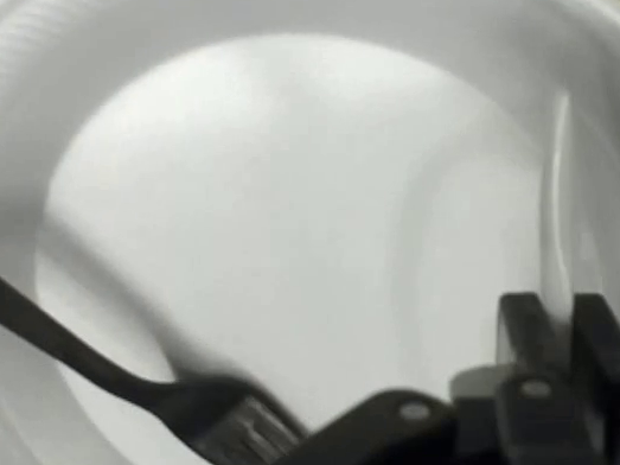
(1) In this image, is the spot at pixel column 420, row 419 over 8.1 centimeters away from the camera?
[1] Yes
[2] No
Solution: 1
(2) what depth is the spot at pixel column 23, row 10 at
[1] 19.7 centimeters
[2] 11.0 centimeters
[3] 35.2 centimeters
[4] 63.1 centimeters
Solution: 1
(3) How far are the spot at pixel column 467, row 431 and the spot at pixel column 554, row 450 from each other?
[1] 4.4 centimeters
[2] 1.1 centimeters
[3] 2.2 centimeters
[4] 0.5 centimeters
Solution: 3
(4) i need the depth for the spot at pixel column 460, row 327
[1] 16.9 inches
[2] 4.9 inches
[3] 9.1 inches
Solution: 3
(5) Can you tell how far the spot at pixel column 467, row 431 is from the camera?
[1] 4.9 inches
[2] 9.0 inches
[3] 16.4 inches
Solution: 1
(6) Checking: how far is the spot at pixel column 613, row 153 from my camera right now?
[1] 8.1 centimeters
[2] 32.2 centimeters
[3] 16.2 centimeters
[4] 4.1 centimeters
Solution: 3
